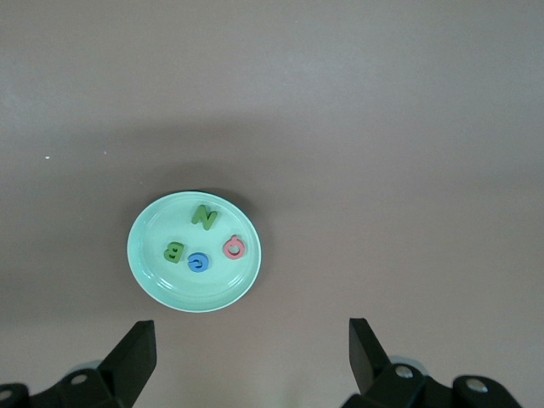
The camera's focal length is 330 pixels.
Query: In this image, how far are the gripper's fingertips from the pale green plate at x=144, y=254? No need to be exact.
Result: 0.39 m
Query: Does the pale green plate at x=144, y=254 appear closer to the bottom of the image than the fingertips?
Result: no
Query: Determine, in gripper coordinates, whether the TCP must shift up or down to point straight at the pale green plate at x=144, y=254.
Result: down
